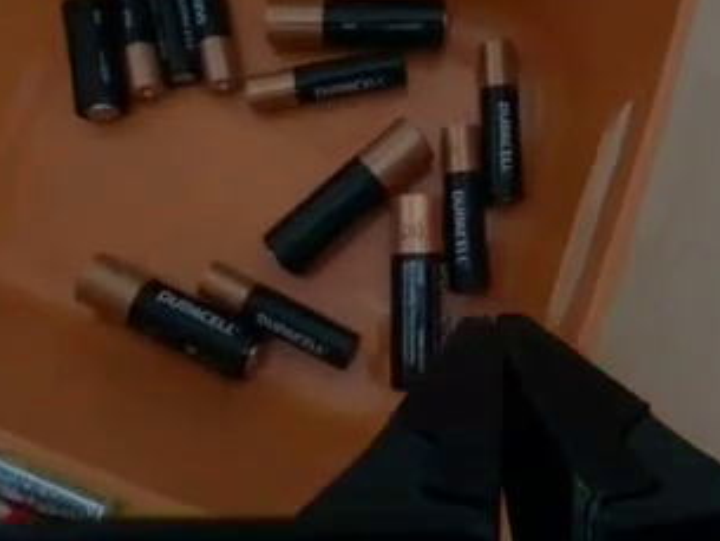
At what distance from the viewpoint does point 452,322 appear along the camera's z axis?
0.652 ft

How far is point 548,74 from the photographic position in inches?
7.78

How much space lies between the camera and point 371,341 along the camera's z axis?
20.3cm

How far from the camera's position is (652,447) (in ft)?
0.218

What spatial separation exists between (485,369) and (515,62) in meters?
0.135

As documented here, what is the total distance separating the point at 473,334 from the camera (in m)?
0.098

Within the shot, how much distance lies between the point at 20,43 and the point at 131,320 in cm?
9.2

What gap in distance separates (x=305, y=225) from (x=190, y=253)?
37mm

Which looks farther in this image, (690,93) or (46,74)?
(46,74)

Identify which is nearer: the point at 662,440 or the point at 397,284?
the point at 662,440

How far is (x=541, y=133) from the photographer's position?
0.654 feet

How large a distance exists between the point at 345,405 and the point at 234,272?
45 millimetres

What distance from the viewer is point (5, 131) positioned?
0.223 m

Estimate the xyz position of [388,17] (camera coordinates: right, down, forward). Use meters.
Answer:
(0.008, -0.067, 0.200)

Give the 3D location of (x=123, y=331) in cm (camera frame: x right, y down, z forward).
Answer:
(-6.2, 1.6, 20.7)

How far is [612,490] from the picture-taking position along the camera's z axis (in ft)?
0.199

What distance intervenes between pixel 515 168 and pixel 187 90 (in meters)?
0.096

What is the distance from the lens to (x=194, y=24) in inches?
8.31

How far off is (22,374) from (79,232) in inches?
2.21

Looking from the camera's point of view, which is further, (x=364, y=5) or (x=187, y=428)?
(x=364, y=5)

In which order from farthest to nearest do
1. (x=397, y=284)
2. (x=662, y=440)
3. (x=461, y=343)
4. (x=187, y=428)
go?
(x=397, y=284), (x=187, y=428), (x=461, y=343), (x=662, y=440)

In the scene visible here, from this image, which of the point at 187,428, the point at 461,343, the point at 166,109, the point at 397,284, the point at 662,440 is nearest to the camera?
the point at 662,440

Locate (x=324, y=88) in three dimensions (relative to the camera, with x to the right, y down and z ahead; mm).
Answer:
(-9, -49, 205)
